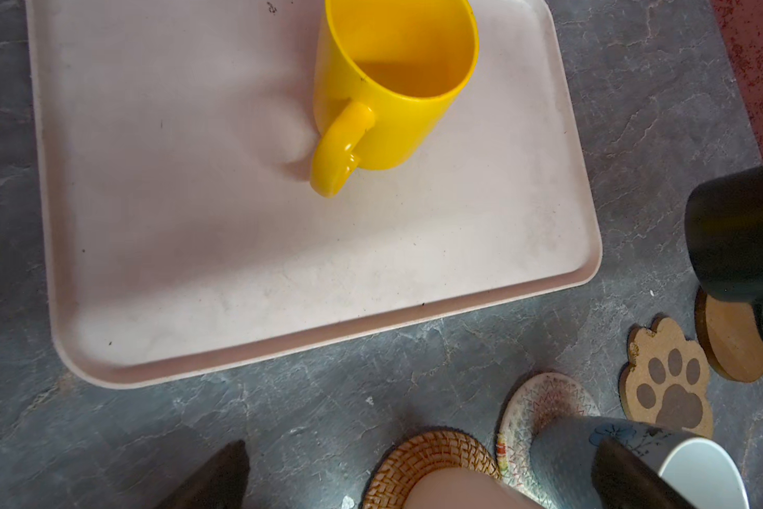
Prompt: Is the TCP nearer the beige tray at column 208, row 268 or the yellow ceramic mug?
Response: the beige tray

Prompt: How far across, left or right, is the brown paw-shaped coaster at column 665, row 376 from the jaws?
Response: right 23.3 cm

Prompt: Ignoring left-right and up-down, how far ahead of the fingers along the approach axis is the brown paw-shaped coaster at column 665, row 376?
Response: 18.5 cm

